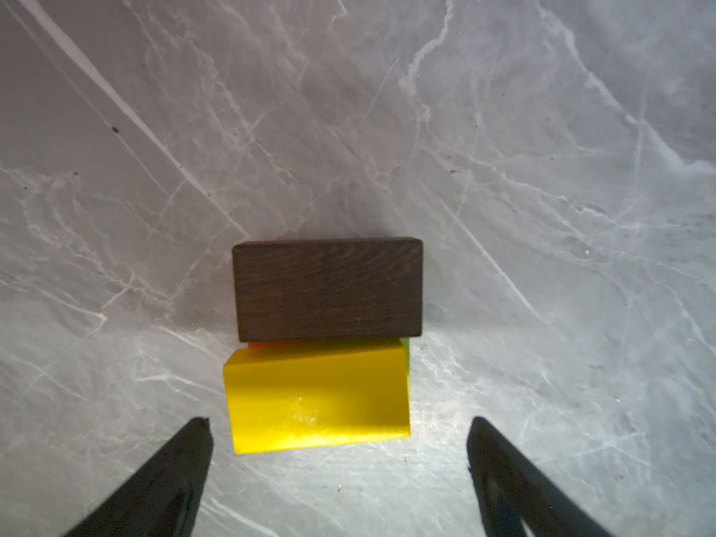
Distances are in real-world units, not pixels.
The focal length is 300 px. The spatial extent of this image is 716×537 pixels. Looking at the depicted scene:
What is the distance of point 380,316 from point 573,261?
0.09 metres

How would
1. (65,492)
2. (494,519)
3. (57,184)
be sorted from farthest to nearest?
(65,492)
(57,184)
(494,519)

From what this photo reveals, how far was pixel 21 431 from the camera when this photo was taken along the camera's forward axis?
0.411 feet

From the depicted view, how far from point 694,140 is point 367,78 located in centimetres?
13.1

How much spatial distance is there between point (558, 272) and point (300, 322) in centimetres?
10.9

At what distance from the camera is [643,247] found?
5.21 inches

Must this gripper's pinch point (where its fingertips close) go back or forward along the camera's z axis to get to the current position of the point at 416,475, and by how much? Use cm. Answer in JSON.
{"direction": "forward", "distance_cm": 4.7}

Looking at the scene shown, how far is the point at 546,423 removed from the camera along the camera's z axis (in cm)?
14.2

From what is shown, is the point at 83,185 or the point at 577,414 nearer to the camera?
the point at 83,185

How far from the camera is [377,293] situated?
96 mm

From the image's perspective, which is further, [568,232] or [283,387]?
[568,232]

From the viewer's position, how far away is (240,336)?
9.5 cm

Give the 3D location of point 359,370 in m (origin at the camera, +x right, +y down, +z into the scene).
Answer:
(0.000, 0.031, 0.100)

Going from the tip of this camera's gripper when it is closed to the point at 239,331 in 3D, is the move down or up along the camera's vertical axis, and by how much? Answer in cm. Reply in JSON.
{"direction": "up", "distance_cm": 3.1}

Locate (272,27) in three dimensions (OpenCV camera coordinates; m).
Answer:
(-0.032, -0.084, 0.109)

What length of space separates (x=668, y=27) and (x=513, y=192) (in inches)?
3.06

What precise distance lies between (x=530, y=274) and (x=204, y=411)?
0.15 meters

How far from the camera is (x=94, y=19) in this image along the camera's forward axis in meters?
0.10

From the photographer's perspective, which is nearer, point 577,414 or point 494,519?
point 494,519

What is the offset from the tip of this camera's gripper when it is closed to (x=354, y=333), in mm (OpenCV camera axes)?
(5, -30, 3)

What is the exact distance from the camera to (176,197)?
0.12 meters

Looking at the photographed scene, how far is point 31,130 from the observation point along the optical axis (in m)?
0.11

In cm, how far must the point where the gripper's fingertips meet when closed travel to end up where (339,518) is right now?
7.7

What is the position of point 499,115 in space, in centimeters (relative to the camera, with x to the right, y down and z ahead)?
(5.4, -5.6, 12.0)

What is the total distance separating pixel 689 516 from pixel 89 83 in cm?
31.4

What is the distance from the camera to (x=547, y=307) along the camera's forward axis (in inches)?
5.25

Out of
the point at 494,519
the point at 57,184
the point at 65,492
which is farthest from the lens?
the point at 65,492
